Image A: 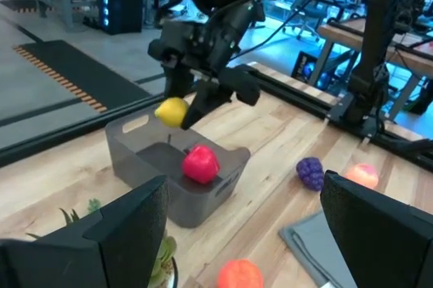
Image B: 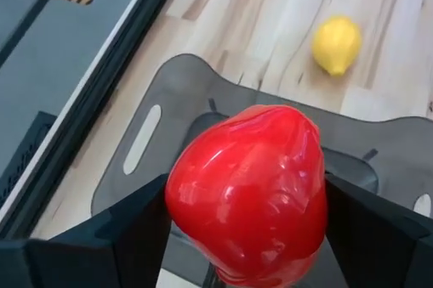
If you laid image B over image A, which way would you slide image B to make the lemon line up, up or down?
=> down
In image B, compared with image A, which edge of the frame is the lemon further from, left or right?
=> left
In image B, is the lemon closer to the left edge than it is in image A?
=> no
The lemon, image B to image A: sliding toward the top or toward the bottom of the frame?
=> toward the bottom
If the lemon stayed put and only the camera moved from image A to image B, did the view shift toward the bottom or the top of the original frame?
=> the bottom
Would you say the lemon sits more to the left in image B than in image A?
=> no
